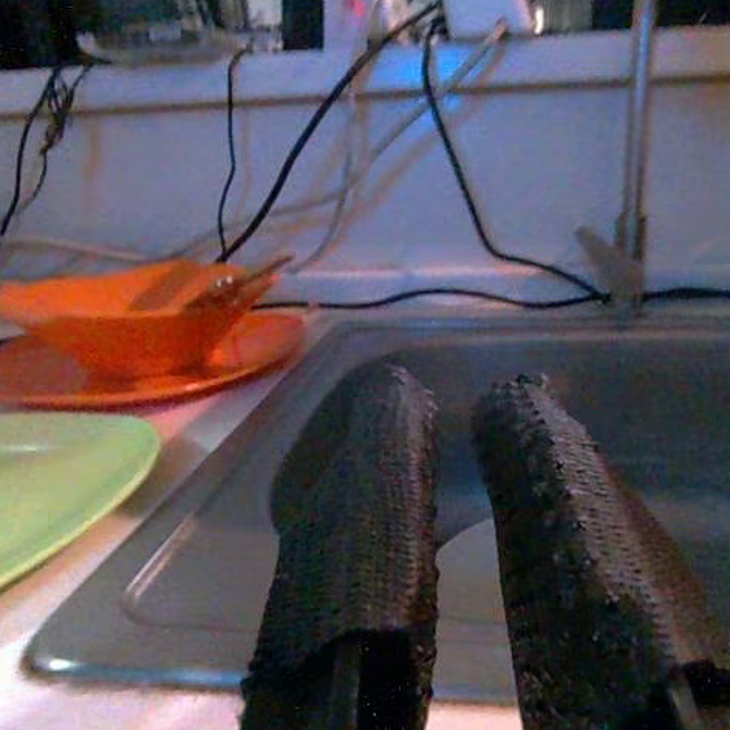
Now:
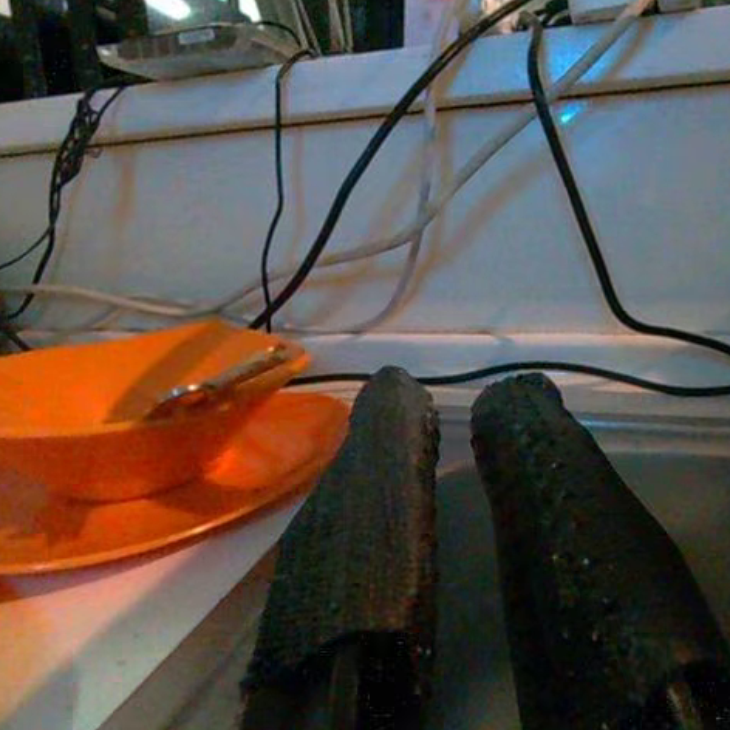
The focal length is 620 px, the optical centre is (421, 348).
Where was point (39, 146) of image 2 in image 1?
[7, 112]
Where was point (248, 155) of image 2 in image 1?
[204, 127]
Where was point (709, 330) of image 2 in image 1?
[549, 261]
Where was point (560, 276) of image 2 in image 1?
[447, 223]
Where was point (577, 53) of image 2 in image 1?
[457, 63]
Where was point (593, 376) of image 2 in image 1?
[476, 297]
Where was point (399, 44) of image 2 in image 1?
[321, 44]
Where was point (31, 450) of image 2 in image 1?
[104, 330]
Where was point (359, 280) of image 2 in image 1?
[296, 228]
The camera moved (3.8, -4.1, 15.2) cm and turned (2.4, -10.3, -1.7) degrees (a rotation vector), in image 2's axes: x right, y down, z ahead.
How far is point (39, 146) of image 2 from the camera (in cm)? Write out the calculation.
Match in image 1: (7, 112)
Lens distortion: small
Corrected for the turn = (7, 112) rotated by (-2.4, 10.3, 1.7) degrees = (163, 152)
Parallax in x = 163 − 39 = 124 px
Pixels from centre = 163 − 421 = -258 px
Depth = (focal length × move right − pixels from centre × move ahead) / parallax = (620 × 3.8 − (-258) × 15.2) / 124 = (2356 − (-3921.6)) / 124 = 6277.6 / 124 = 50.6 cm
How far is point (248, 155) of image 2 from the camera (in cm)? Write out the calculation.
Match in image 1: (204, 127)
Lens distortion: small
Corrected for the turn = (204, 127) rotated by (-2.4, 10.3, 1.7) degrees = (331, 160)
Parallax in x = 331 − 248 = 83 px
Pixels from centre = 331 − 421 = -90 px
Depth = (focal length × move right − pixels from centre × move ahead) / parallax = (620 × 3.8 − (-90) × 15.2) / 83 = (2356 − (-1368)) / 83 = 3724 / 83 = 44.9 cm
